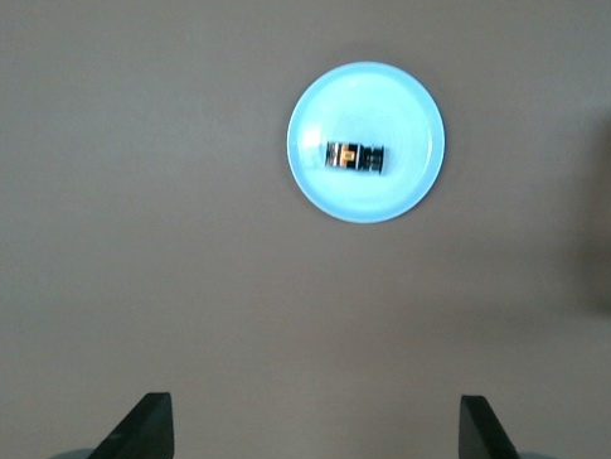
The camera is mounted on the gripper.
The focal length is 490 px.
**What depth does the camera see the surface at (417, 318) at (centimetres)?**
60.8

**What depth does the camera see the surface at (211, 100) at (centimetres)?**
61.4

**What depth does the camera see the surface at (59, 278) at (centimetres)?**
66.5

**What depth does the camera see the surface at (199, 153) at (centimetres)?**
62.3

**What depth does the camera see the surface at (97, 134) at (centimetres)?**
63.7

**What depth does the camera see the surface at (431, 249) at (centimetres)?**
59.7

